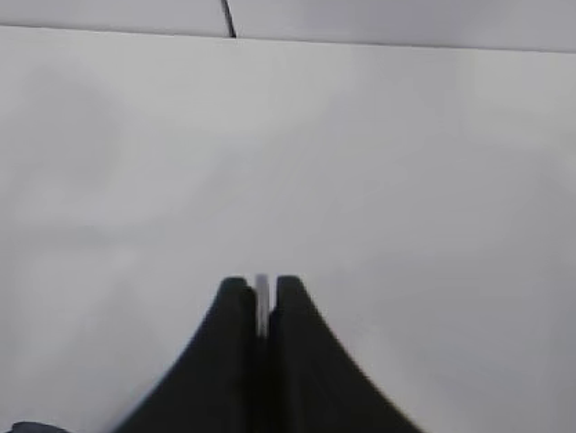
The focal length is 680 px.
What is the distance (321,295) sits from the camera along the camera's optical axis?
0.995 feet

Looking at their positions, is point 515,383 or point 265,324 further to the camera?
point 515,383

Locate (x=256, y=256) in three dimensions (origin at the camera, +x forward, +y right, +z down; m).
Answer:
(0.316, -0.015, 0.019)

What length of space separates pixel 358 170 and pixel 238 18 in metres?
0.111

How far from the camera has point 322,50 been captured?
0.370 m

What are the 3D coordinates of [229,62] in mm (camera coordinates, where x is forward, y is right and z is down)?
(376, -33, -86)

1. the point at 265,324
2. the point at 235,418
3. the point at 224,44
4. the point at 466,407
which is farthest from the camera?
the point at 224,44

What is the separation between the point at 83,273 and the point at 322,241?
0.379ft

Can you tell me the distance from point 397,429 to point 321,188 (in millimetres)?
256

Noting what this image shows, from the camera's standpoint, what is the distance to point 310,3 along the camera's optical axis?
1.132ft

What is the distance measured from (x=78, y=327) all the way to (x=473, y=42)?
0.241 m

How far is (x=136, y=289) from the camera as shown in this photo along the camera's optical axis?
317 millimetres

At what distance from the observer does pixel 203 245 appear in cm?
32.3

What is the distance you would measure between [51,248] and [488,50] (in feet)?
0.799

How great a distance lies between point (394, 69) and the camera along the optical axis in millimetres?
357

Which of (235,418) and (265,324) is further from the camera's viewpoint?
(265,324)

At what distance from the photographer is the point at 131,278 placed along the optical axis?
0.320 m

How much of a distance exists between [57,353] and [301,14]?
0.678 ft

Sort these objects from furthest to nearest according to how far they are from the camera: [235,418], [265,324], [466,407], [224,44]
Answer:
1. [224,44]
2. [466,407]
3. [265,324]
4. [235,418]

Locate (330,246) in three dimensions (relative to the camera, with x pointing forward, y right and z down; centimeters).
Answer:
(31.4, 2.0, 1.4)

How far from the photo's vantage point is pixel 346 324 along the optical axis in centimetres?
29.6

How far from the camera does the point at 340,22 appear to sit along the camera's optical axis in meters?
0.354

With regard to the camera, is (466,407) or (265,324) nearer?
(265,324)
